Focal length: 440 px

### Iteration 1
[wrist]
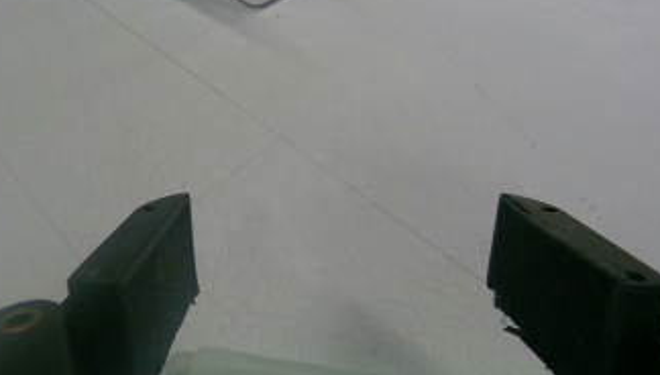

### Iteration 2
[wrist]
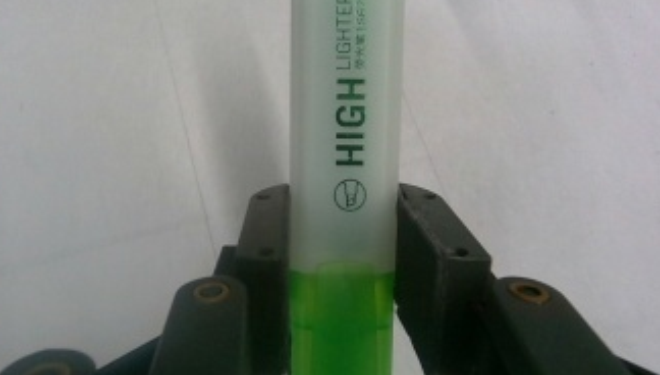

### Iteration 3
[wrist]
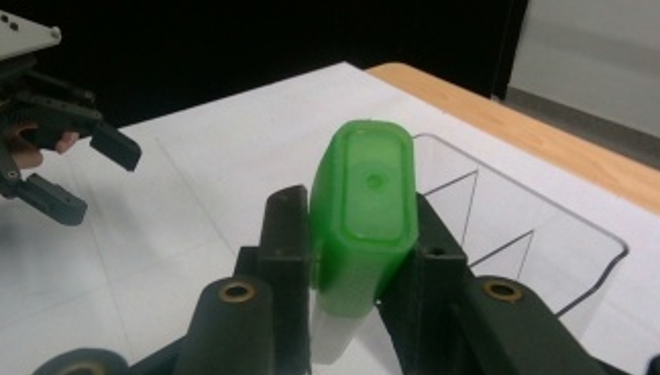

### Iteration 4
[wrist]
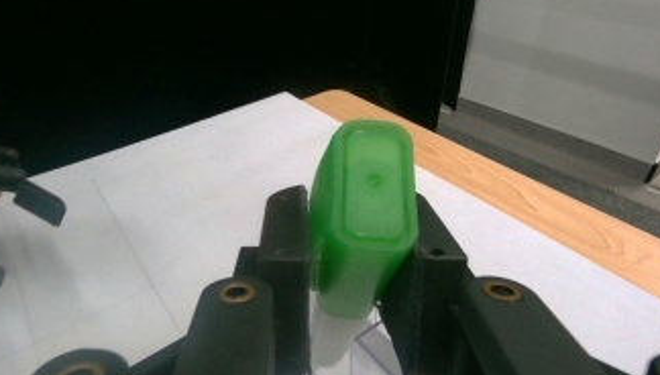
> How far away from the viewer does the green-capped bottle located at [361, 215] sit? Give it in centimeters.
It's 8.1 centimetres away.
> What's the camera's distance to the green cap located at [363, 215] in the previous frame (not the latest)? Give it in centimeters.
Estimated at 8.1 centimetres.
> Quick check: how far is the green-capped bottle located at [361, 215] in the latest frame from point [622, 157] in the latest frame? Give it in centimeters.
Roughly 185.5 centimetres.
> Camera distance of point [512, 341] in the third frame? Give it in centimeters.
About 6.1 centimetres.
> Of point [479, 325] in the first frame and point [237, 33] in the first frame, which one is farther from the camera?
Point [237, 33] in the first frame lies farther out.
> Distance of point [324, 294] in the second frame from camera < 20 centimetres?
Yes
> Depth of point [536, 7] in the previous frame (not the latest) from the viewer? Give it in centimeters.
177.1 centimetres or so.
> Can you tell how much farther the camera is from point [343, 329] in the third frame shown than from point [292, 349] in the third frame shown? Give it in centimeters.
That's about 3.6 centimetres.
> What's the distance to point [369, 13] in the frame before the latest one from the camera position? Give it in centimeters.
125.1 centimetres from the camera.
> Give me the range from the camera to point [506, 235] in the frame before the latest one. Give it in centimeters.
About 25.4 centimetres from the camera.
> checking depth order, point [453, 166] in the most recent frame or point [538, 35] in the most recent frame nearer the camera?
I'd say point [453, 166] in the most recent frame.
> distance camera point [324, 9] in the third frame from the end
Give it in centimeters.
The depth is 8.3 centimetres.
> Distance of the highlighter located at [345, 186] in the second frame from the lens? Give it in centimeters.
8.3 centimetres, roughly.
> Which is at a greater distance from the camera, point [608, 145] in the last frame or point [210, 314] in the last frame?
Point [608, 145] in the last frame is more distant.
